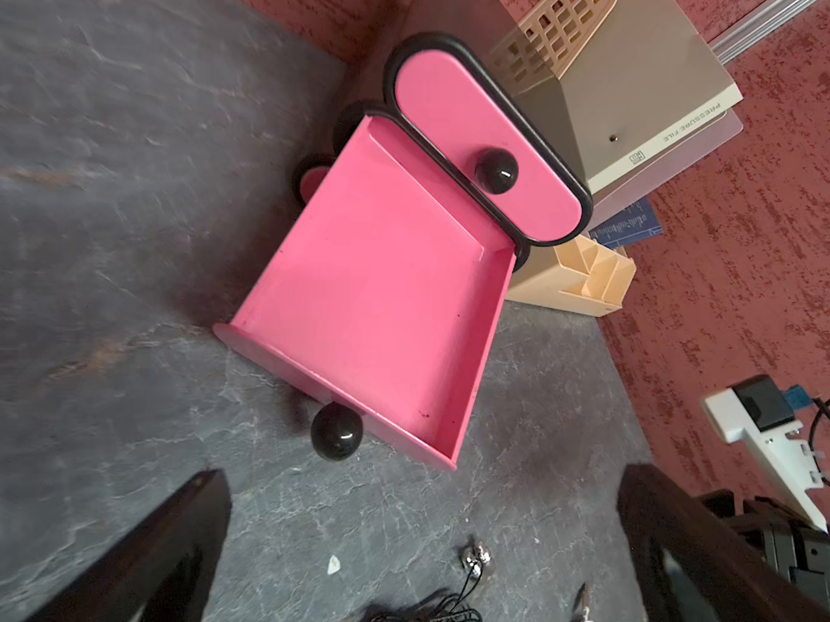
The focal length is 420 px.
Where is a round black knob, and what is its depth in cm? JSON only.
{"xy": [338, 428], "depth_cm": 23.8}
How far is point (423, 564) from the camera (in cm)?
28.8
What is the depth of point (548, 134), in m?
0.302
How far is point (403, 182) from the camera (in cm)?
34.0
